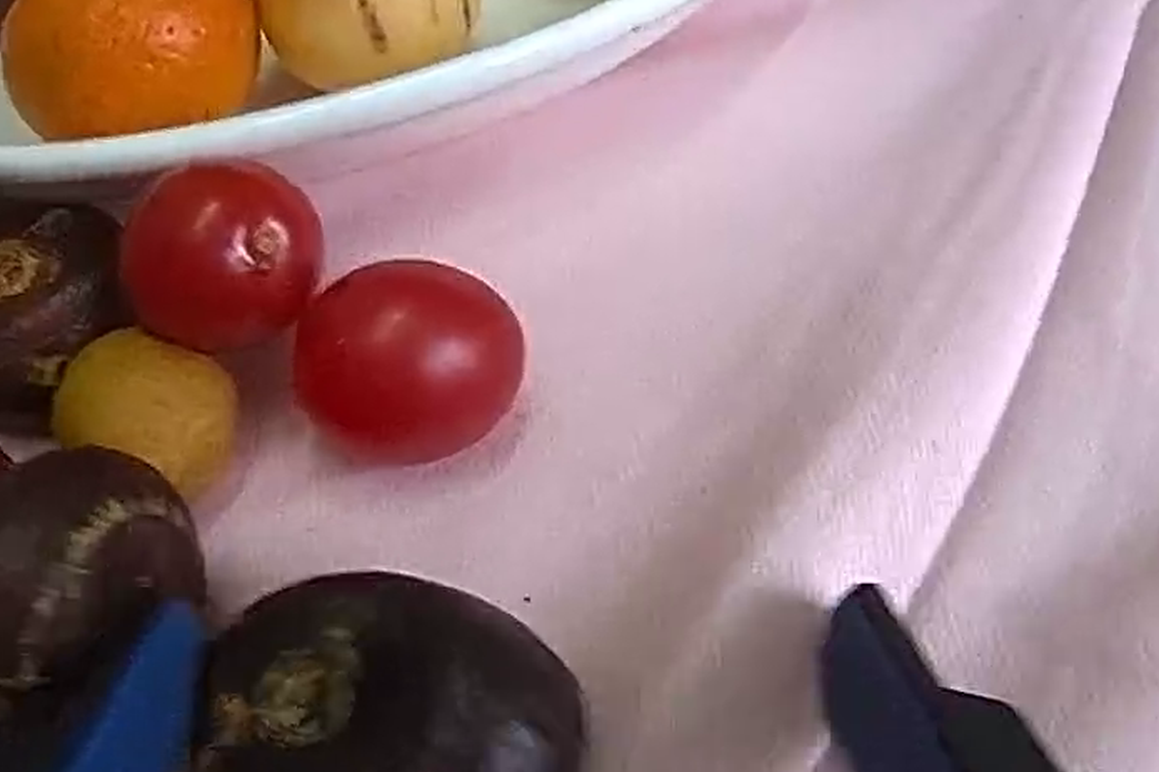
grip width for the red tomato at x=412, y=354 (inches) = 1.2
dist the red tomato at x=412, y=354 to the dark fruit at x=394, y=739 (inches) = 2.0
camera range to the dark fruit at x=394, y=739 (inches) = 3.8
